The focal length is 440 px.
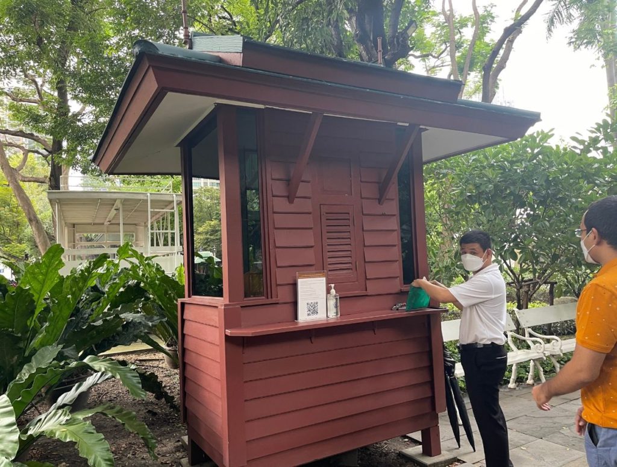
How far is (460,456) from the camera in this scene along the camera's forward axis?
12.4ft

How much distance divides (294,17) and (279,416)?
8.02 m

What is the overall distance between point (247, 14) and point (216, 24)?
0.89m

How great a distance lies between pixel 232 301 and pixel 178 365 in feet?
11.8

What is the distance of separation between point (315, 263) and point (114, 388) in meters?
4.30

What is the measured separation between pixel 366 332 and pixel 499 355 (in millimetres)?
975

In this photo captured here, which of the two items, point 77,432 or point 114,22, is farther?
point 114,22

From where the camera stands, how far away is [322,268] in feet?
11.2

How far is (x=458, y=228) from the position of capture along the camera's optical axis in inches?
276

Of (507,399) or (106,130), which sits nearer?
(106,130)

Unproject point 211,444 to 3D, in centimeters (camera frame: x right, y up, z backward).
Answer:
(-70, -152, -321)

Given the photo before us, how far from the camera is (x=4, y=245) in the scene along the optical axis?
25.6m

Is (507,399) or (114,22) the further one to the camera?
(114,22)

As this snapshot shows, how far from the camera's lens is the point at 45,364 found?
3.06 m

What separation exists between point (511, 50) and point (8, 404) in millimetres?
12278

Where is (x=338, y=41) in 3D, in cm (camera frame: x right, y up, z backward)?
(62, 399, -926)

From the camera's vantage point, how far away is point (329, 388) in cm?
329

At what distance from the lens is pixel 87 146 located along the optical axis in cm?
1262

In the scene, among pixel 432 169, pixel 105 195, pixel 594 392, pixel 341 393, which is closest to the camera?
pixel 594 392

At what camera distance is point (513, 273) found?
23.3ft

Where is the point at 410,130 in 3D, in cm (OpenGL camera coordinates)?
(82, 83, -357)

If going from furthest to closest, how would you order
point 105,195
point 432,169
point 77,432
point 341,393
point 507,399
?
point 105,195
point 432,169
point 507,399
point 341,393
point 77,432

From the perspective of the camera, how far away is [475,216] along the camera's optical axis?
6.51 meters
